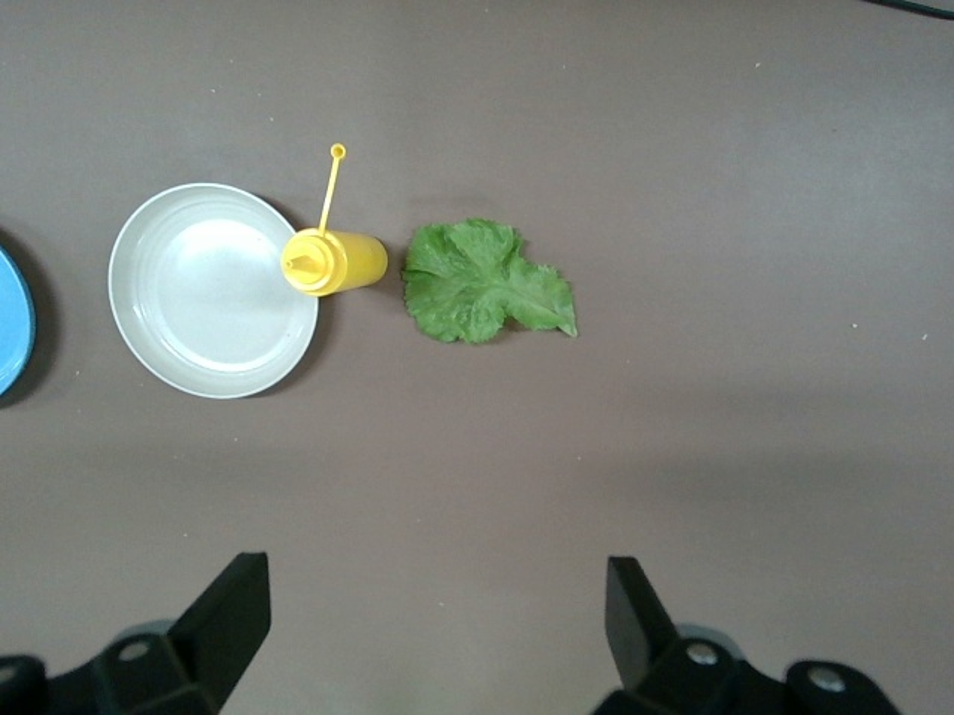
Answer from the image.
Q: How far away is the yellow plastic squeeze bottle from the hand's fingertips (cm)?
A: 27.4
